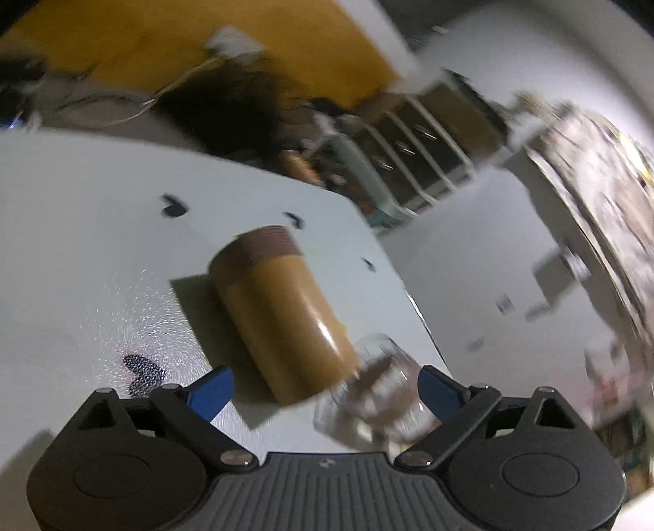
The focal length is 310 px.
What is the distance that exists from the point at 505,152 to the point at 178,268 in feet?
3.81

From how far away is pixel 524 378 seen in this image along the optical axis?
3.143 feet

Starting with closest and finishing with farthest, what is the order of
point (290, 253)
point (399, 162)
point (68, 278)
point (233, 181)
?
point (68, 278) < point (290, 253) < point (233, 181) < point (399, 162)

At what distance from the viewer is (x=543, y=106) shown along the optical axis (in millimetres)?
707

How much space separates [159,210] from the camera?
0.23 m

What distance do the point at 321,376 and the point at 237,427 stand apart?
71mm

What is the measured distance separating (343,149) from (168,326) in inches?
36.26

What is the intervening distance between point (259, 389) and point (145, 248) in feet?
0.47

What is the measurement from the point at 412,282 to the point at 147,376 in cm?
110.8

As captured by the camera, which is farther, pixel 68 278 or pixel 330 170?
pixel 330 170

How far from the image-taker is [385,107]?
43.60 inches

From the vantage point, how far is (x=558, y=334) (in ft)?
2.87

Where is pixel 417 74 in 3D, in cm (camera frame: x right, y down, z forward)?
(38.9, -95.5, 100.2)

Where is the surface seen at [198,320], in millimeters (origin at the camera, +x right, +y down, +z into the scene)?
(-96, 16, 214)

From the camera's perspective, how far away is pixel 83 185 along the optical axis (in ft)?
0.58

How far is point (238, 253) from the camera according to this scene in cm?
20.1

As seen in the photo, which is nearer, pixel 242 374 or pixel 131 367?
pixel 131 367

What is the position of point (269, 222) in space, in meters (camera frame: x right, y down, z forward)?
(-0.068, -0.091, 0.357)

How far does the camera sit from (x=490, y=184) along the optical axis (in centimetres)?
95.4

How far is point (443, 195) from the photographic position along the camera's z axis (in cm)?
102.5

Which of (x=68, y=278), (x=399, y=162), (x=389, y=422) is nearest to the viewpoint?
(x=68, y=278)

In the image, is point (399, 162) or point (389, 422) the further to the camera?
point (399, 162)

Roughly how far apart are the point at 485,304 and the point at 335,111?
0.95 metres
